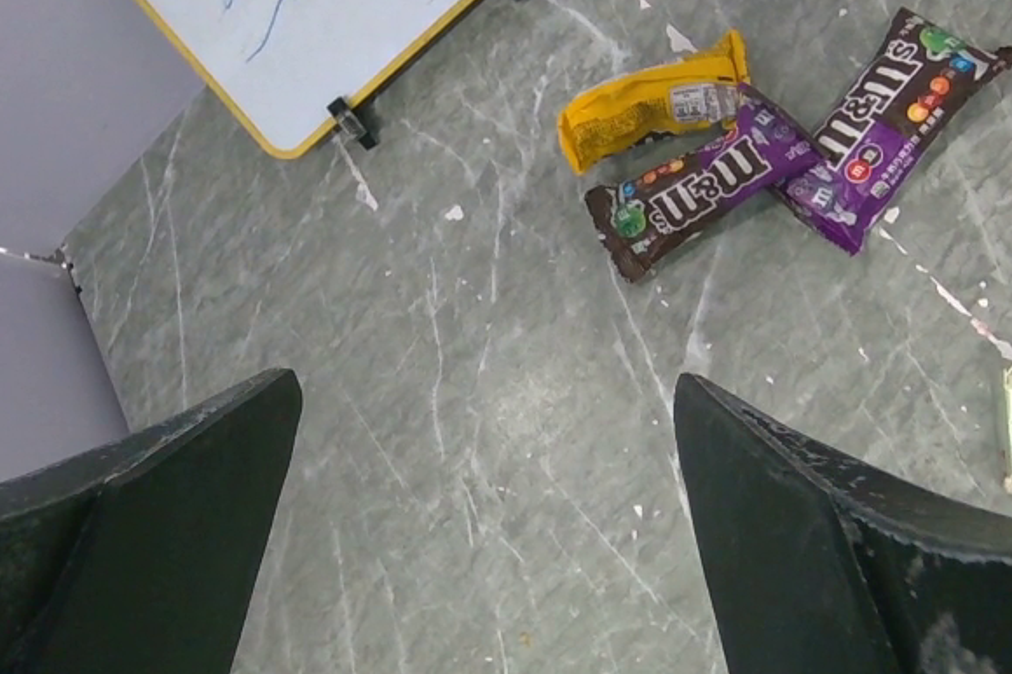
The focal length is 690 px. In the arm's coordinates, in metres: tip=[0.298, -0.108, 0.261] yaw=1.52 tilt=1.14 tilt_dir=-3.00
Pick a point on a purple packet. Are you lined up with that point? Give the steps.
Purple packet: pixel (925, 72)
Spot straight below the gripper: (699, 434)
Gap right in the picture ~ 0.124 m
Gap up in the picture ~ 0.170 m
Picture right, in the arm's axes = (cos(yaw), sin(yaw)) = (cos(1.52), sin(1.52)) = (0.051, 0.999)
Picture up, in the arm's axes = (-sin(yaw), cos(yaw)) = (-0.999, 0.051)
Move = gap right * picture right + gap up * picture up = 0.124 * (0.051, 0.999) + 0.170 * (-0.999, 0.051) = (-0.164, 0.133) m
Target = tip + move = (0.298, -0.108) + (-0.164, 0.133) = (0.134, 0.025) m
Length of the move = sqrt((-0.164)**2 + 0.133**2) = 0.211 m
Lined up (within 0.02 m)? 0.211 >= 0.02, so no
